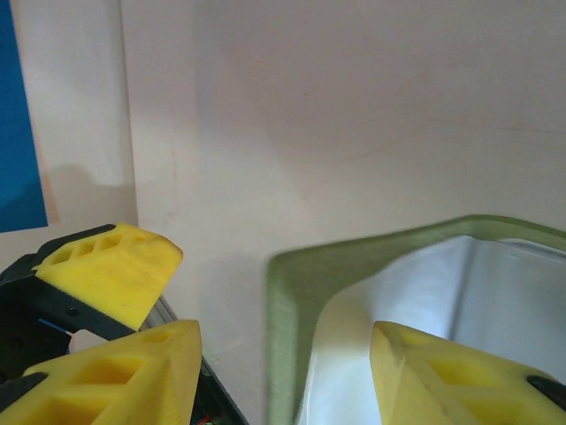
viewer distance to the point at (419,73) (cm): 13.1
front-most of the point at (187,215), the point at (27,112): point at (187,215)
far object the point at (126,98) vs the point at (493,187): point at (126,98)
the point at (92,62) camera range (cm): 52.4
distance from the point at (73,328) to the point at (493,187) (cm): 19.9
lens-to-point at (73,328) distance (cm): 17.6
